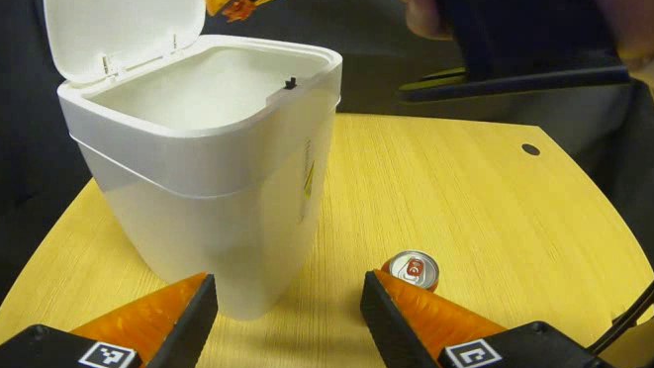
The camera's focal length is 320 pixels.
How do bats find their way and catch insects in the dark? Many bats use echolocation, making high-pitched sounds and listening for the echoes.
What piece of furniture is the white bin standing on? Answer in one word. Table
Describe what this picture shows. A gripper with orange and black fingers is over a light wooden table that holds an open white bin and a drink can, with a blurry dark object held above.
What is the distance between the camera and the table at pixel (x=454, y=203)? 496 mm or so.
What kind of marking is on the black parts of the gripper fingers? Black and white square markers
